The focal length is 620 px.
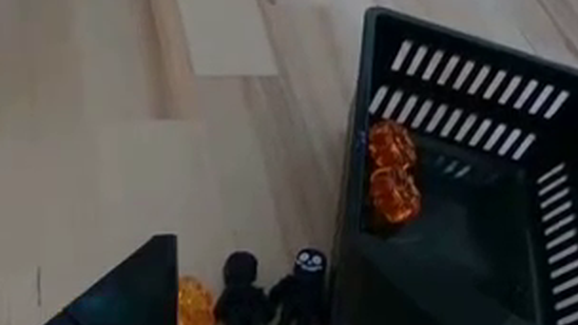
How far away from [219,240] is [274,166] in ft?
0.148

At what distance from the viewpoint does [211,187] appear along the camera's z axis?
0.247 metres

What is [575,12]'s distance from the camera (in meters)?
0.404

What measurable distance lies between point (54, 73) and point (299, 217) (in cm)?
12.2

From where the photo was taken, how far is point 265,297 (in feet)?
0.707

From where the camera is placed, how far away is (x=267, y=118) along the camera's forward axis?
0.277 m

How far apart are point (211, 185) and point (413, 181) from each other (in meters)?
0.085

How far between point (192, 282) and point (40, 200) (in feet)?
0.217

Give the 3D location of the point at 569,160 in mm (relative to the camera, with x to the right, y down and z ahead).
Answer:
(116, -1, 279)

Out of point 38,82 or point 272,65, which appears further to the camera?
point 272,65

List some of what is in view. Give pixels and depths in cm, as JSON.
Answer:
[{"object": "basket", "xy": [575, 191], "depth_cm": 26.9}]

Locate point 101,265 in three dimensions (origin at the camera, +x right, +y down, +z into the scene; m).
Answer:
(-0.067, 0.037, 0.212)

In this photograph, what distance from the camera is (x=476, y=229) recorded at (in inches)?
10.75

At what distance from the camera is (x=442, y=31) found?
26.2cm

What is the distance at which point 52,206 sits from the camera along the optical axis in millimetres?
220

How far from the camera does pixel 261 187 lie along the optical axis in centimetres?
25.4

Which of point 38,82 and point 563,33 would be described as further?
point 563,33

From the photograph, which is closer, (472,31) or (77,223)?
(77,223)
